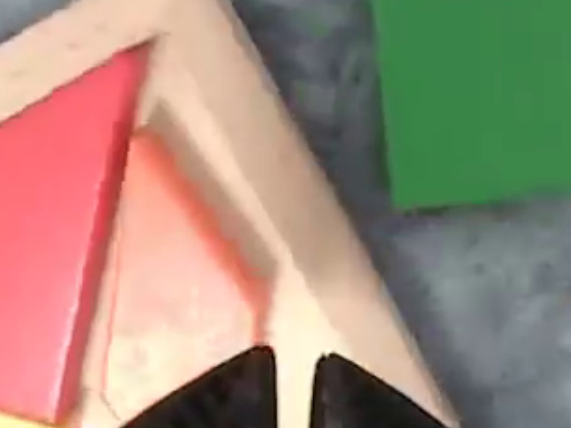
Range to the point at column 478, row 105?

126 mm

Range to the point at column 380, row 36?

125 mm

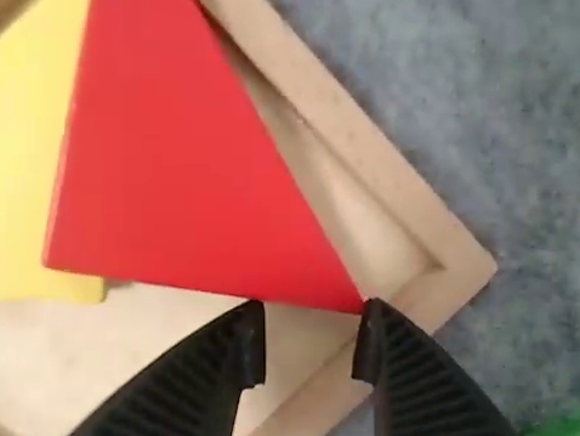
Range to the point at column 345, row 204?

124 mm

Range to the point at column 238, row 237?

112 mm

